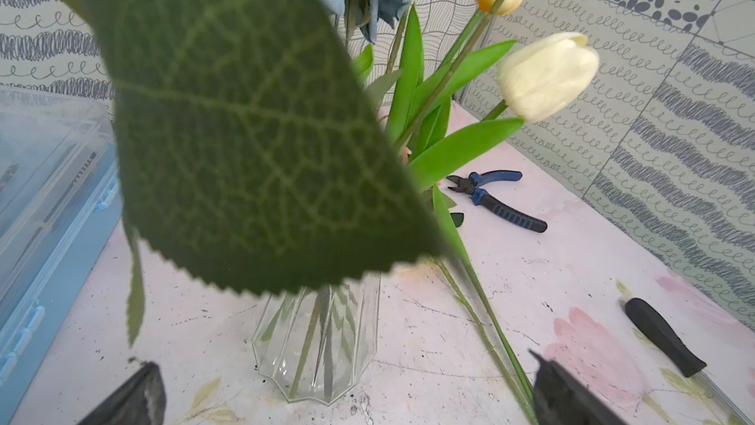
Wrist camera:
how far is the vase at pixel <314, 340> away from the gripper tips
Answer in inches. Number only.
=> 7.7
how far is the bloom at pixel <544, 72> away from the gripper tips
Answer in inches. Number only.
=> 6.1
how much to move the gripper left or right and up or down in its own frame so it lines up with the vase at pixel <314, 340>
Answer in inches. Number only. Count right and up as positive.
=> (-1.0, -5.5)
